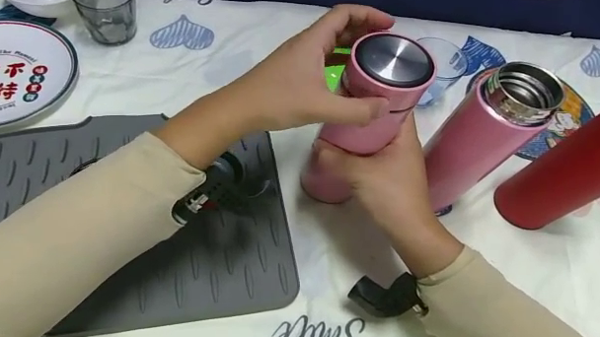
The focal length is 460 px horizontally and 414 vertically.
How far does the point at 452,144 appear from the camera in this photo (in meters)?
0.43

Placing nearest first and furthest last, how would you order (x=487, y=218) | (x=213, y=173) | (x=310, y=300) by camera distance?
(x=213, y=173) → (x=310, y=300) → (x=487, y=218)

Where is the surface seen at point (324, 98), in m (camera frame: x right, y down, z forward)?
(0.016, -0.051, 0.304)

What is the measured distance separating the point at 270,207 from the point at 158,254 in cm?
11.9

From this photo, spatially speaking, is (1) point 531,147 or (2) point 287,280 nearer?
(2) point 287,280

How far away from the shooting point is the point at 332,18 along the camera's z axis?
13.00 inches

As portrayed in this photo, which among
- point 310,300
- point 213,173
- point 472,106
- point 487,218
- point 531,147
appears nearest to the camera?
point 213,173

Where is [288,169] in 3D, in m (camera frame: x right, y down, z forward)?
(-0.013, 0.001, 0.511)

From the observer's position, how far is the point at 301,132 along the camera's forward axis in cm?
54.9

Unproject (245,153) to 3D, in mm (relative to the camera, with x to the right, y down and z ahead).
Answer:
(-60, -19, 511)

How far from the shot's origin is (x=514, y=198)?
20.59 inches

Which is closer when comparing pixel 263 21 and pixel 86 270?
pixel 86 270

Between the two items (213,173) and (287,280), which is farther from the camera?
(287,280)

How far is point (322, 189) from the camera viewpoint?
491mm

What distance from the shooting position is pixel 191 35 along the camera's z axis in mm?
594

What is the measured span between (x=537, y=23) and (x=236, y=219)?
1.865 ft

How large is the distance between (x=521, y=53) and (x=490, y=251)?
359 millimetres

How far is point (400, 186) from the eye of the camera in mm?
381

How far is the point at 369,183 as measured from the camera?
380 mm

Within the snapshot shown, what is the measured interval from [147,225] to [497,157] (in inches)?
11.53

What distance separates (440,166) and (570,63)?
1.289 ft

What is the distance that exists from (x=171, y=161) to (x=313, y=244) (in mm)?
219

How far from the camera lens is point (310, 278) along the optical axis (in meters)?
0.46
